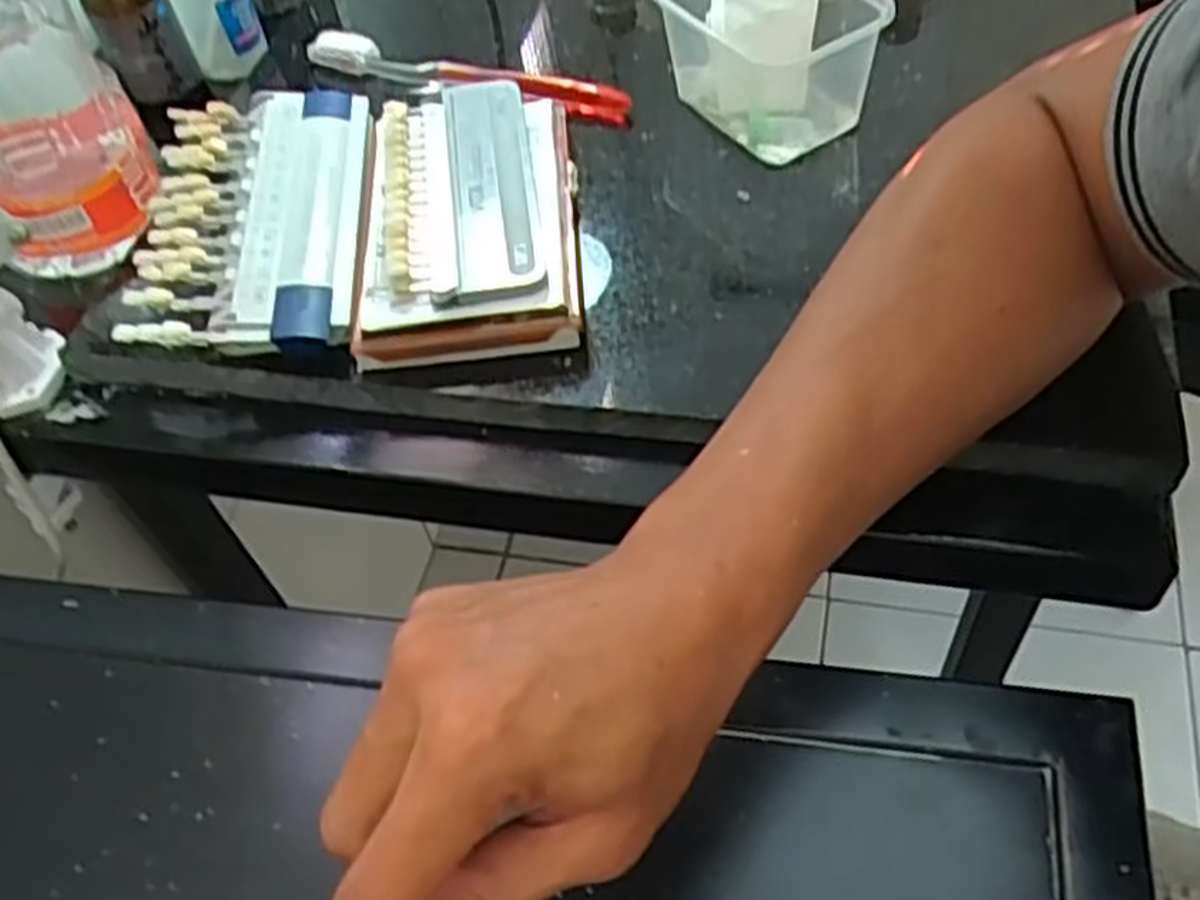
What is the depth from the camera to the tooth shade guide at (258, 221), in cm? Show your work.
Opposite edges: (261, 94), (261, 355)
True span across the view ≈ 12.2 cm
Span in the image = 355 - 94 = 261 px
Focal length ≈ 1020 px
Depth = focal length × true span / span in the image = 1020 × 12.2 / 261 = 47.7 cm
